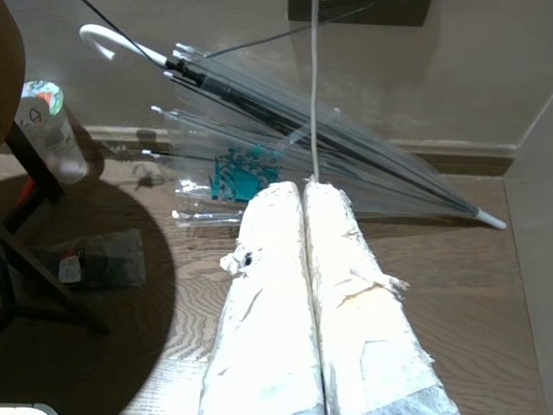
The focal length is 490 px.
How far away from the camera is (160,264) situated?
816 millimetres

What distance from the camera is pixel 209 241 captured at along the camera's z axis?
84.2cm

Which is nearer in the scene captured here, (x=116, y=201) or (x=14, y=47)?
(x=14, y=47)

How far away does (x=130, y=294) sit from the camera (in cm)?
78.7

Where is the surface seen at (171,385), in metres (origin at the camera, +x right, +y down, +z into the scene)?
(-0.159, 0.267, 0.720)

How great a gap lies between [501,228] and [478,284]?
118mm

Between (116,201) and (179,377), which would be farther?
(116,201)

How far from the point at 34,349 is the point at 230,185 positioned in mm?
399

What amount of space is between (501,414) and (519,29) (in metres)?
0.53

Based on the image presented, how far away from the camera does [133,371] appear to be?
2.386 ft

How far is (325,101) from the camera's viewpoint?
2.583ft

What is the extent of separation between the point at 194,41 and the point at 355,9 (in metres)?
0.22

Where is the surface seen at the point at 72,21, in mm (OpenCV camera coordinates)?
(-281, -255, 672)

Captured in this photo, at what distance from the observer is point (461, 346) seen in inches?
29.66

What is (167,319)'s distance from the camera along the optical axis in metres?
0.77

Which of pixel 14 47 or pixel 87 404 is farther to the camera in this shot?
pixel 87 404

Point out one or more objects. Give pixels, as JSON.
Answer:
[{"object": "clear umbrella", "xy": [302, 133]}]

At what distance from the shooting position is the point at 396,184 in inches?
30.53
